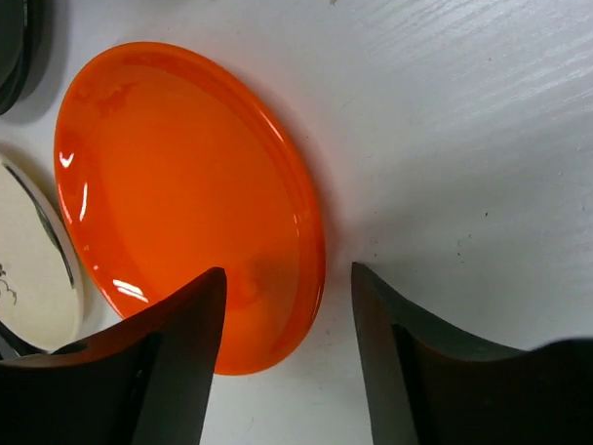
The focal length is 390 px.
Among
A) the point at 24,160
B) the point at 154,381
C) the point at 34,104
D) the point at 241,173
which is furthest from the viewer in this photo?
the point at 24,160

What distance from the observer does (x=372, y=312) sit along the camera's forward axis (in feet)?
0.347

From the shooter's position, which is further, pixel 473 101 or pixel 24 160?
pixel 24 160

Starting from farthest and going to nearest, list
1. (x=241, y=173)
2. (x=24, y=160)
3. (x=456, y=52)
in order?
1. (x=24, y=160)
2. (x=241, y=173)
3. (x=456, y=52)

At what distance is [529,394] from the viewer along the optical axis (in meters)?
0.038

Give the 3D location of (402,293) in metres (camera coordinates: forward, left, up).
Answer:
(0.143, -0.040, -0.026)

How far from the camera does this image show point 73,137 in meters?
0.186

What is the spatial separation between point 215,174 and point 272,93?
0.144 feet

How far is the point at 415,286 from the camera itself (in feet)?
0.458

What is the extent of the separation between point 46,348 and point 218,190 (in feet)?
0.812

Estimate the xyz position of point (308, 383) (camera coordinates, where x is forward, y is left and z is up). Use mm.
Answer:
(184, -6, -77)

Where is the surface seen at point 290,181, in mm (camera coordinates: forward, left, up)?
(138, 2, 15)

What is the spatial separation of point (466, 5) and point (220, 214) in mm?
118

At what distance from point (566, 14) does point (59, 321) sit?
33.6 centimetres

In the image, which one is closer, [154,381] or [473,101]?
[154,381]

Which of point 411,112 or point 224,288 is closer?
point 411,112

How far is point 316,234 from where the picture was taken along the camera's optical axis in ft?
0.469

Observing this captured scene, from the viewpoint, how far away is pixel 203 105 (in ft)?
0.501

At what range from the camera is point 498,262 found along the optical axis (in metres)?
0.122

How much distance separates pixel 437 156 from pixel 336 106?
1.48 inches

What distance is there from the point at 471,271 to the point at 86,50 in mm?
190

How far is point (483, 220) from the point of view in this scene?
0.120 meters

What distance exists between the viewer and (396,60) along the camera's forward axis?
11.7 cm
